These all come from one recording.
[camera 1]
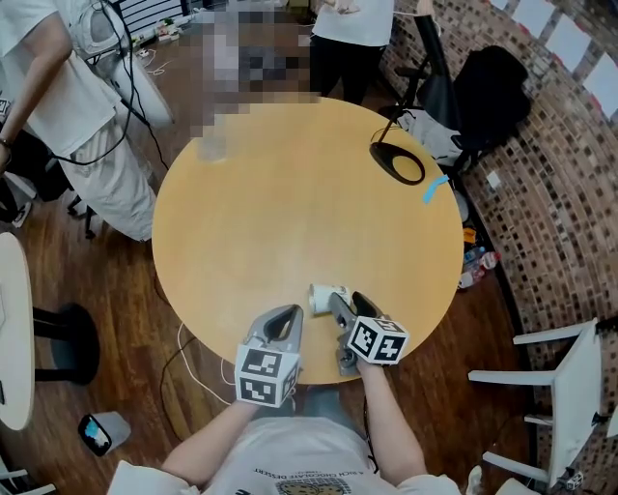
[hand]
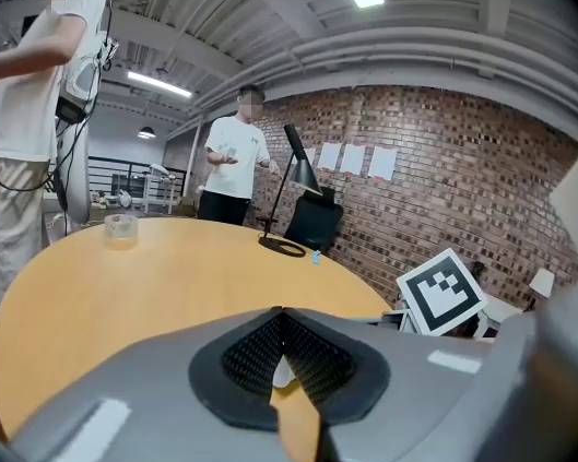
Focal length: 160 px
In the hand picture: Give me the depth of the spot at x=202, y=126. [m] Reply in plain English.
Somewhere near 3.73 m.

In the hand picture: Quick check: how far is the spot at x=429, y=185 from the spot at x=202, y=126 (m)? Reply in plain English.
They're about 5.04 m apart.

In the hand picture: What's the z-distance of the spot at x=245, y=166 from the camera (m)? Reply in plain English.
Roughly 1.20 m.

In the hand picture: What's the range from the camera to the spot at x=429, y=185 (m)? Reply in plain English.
It's roughly 1.14 m from the lens.

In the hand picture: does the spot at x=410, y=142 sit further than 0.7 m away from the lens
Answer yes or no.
Yes.

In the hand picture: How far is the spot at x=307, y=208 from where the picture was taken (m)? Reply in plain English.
1.64 m, roughly.

